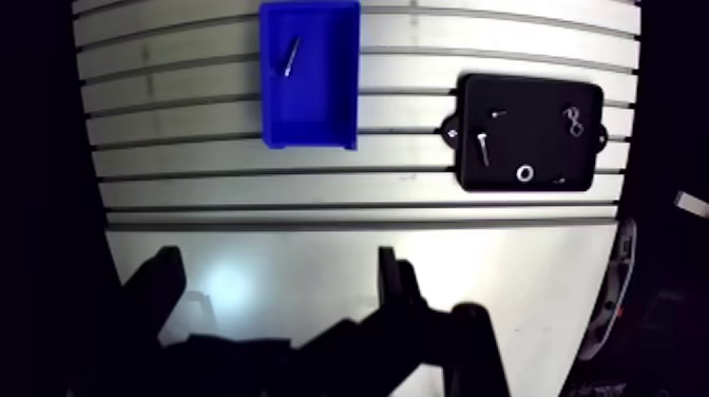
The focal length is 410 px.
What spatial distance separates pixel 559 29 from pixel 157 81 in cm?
52.6

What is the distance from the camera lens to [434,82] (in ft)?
1.53

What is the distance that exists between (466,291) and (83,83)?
0.65m

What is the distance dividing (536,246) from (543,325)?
159 mm

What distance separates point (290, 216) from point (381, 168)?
0.14m

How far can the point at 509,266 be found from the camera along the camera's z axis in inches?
21.85

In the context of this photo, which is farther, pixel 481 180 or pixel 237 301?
pixel 237 301

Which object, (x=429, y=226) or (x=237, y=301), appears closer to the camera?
(x=429, y=226)

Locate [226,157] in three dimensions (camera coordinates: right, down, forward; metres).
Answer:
(-0.163, -0.068, 0.512)

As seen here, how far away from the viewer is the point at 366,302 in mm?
586

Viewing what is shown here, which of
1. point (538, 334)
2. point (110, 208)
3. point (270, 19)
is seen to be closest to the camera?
point (270, 19)

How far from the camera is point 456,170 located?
1.663ft

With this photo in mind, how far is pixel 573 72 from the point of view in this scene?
44.9 cm

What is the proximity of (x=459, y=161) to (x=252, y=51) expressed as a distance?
0.29m

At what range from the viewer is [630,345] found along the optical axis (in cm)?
172.7

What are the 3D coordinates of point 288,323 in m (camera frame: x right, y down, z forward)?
(-0.095, 0.176, 0.604)

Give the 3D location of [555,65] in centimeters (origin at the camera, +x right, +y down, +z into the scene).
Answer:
(26.3, -18.4, 44.7)

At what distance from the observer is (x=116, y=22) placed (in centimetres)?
43.8

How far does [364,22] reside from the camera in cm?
44.0

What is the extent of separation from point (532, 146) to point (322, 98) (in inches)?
10.93

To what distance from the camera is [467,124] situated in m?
0.48

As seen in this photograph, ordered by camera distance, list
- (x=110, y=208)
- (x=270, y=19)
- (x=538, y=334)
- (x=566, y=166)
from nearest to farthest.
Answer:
(x=270, y=19)
(x=566, y=166)
(x=110, y=208)
(x=538, y=334)
